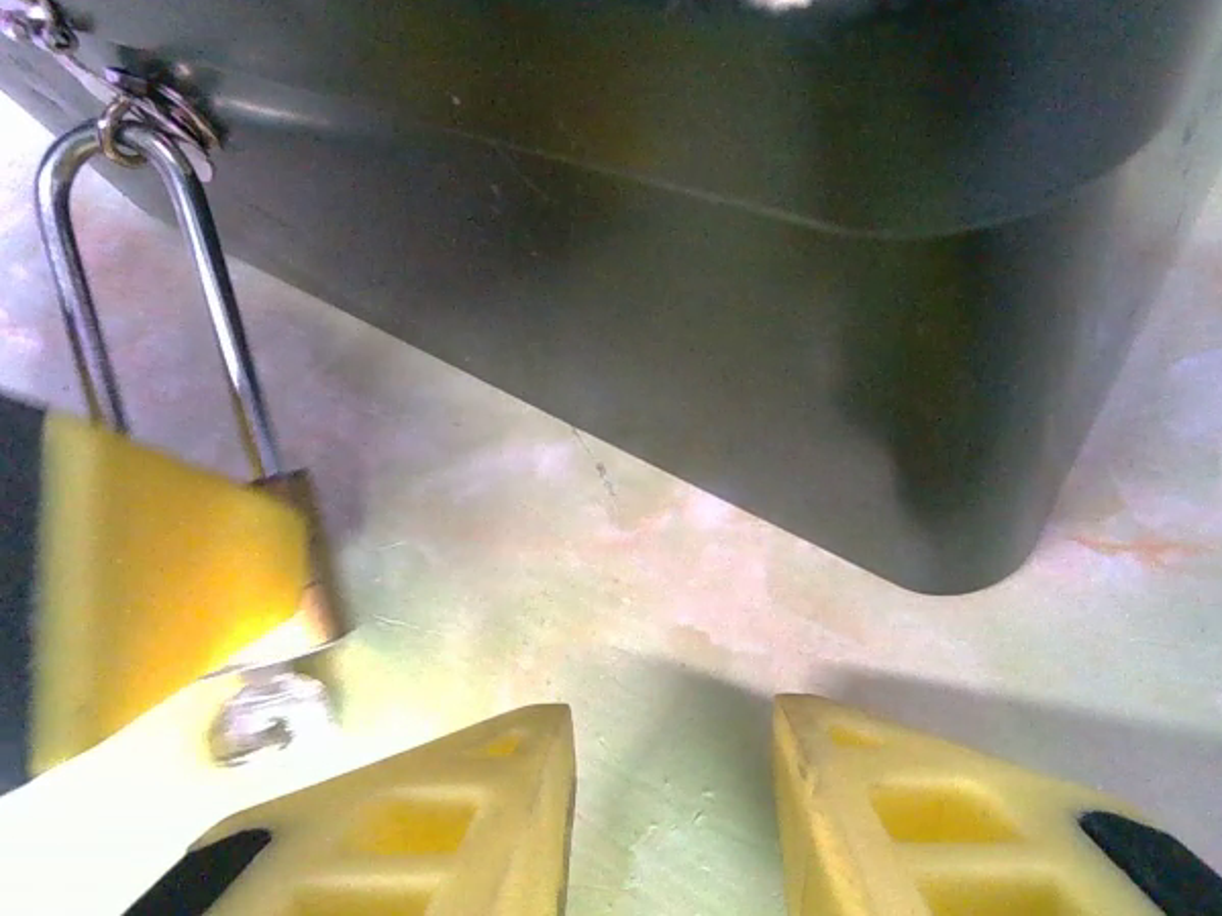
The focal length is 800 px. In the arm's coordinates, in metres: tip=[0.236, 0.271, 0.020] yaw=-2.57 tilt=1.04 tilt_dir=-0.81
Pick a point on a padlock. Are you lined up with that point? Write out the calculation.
Padlock: at (147, 568)
Spot straight below the gripper: (698, 754)
Error right in the image ≈ -0.047 m
Error up in the image ≈ 0.015 m
Image right, in the arm's axes = (cos(yaw), sin(yaw)) = (cos(-2.57), sin(-2.57)) = (-0.841, -0.541)
Image up, in the arm's axes = (-sin(yaw), cos(yaw)) = (0.541, -0.841)
Move = error right × image right + error up × image up = -0.047 × (-0.841, -0.541) + 0.015 × (0.541, -0.841) = (0.048, 0.013) m
Target = tip + move = (0.236, 0.271) + (0.048, 0.013) = (0.284, 0.284) m
Distance to move = √(0.048² + 0.013²) = 0.050 m
Lined up (within 0.02 m)? 0.050 ≥ 0.02, so no
